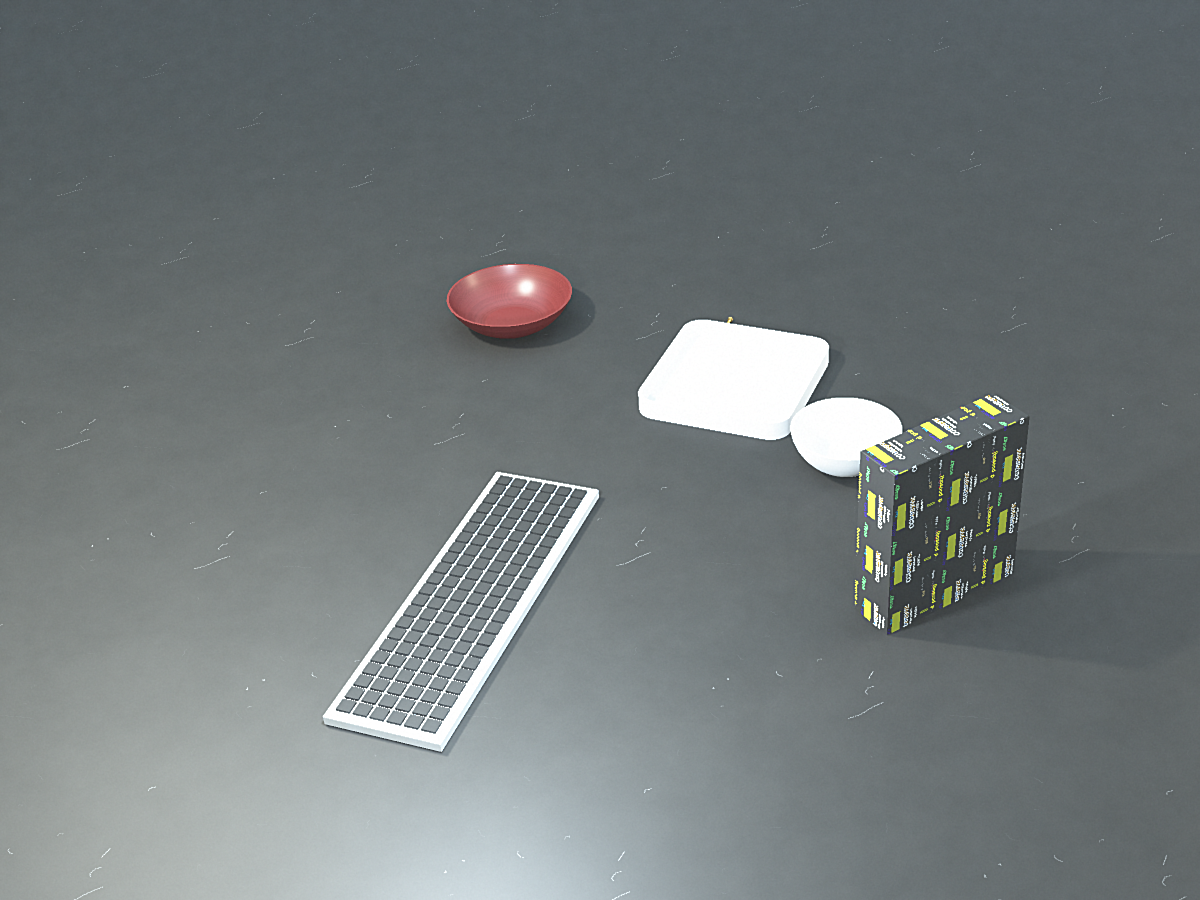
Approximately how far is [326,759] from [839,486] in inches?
26.93

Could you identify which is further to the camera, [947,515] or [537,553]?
[537,553]

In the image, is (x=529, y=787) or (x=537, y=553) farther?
(x=537, y=553)

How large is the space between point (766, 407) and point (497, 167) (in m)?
0.829

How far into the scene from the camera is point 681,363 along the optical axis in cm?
221.2

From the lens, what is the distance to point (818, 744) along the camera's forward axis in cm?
163.8

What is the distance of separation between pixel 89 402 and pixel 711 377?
81.6 cm

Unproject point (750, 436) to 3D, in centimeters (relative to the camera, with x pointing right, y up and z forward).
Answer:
(18.4, 1.7, 207.1)

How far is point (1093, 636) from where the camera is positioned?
1.740 metres

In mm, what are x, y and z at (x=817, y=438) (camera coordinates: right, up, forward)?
(261, 14, 2035)

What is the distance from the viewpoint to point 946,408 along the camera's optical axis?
209.5 centimetres

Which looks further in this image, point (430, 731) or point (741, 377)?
point (741, 377)

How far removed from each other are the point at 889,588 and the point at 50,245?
1.511 m

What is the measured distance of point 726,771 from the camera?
161.6cm

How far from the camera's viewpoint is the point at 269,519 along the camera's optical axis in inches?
78.37

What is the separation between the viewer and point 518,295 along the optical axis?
7.767 feet

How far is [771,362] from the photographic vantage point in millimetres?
2200
